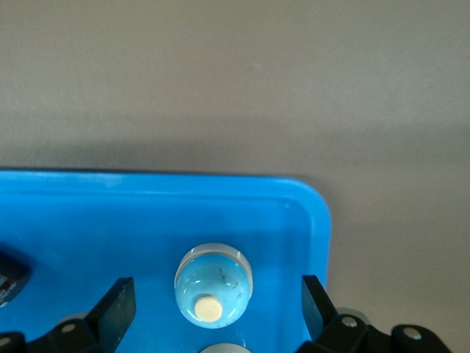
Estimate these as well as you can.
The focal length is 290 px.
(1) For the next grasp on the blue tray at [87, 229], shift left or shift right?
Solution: left
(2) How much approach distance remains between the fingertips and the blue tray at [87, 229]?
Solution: 3.0in
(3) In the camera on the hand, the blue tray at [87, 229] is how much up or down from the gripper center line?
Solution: up: 0.3in
